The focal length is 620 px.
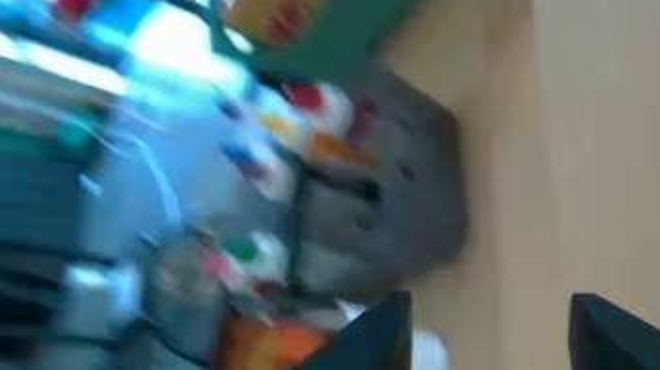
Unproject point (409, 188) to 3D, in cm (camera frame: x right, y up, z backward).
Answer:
(5.3, -0.3, -39.9)

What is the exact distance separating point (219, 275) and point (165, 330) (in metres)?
1.648

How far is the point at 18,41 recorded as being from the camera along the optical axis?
4409 mm

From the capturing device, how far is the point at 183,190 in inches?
137.07

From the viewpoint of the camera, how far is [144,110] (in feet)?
14.659

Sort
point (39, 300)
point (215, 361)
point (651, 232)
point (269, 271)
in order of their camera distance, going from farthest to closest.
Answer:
point (39, 300)
point (269, 271)
point (215, 361)
point (651, 232)

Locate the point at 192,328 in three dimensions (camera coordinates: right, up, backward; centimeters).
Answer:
(-41.1, -44.6, -199.1)

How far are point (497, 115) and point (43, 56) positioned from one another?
15.269 feet

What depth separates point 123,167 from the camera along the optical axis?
4533mm

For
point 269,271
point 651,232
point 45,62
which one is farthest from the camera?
point 45,62

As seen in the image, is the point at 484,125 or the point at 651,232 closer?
the point at 651,232

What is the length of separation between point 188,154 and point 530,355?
335.5 cm

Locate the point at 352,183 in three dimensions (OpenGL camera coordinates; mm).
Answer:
(19, 1, -477)

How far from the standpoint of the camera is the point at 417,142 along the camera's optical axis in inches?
16.65

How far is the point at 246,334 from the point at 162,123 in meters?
3.836

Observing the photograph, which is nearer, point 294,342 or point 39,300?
point 294,342

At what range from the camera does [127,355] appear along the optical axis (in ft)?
11.600

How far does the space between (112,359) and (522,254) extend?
3510mm

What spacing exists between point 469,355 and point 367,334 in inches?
12.88

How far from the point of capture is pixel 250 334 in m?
0.419

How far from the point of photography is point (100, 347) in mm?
3501

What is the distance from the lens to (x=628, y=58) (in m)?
0.342

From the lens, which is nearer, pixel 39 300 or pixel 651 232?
pixel 651 232
